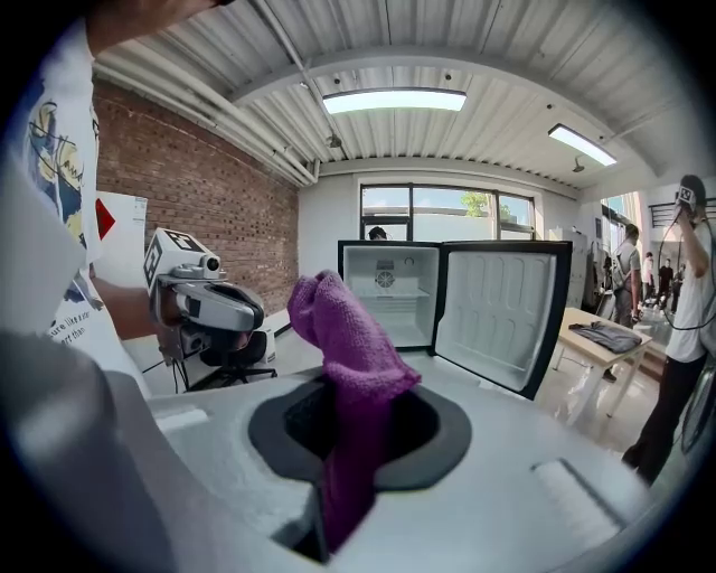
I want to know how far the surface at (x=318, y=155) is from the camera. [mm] 2325 mm
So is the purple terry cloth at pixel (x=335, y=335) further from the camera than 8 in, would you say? No
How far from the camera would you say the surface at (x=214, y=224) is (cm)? 126.5 cm
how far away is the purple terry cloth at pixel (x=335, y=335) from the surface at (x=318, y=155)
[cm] 315.0 cm
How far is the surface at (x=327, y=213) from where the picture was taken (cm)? 281.7 cm
